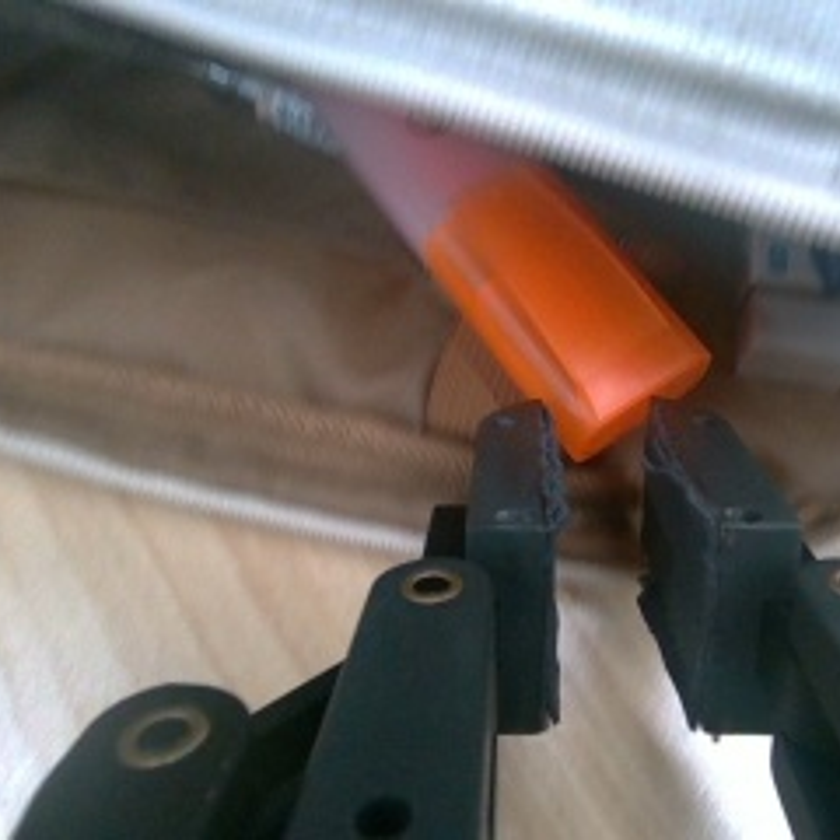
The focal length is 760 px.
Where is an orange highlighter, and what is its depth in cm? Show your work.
Position in the image: (586, 337)
Edges: (445, 287), (569, 191)
Apparent size = √((569 - 445)² + (287 - 191)²) = 157 px
Physical size ≈ 2.1 cm
Distance from the camera = focal length × physical size / apparent size = 760 × 2.1 / 157 = 10.2 cm
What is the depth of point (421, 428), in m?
0.124
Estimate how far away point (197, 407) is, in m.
0.126
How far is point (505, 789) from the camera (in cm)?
10.9
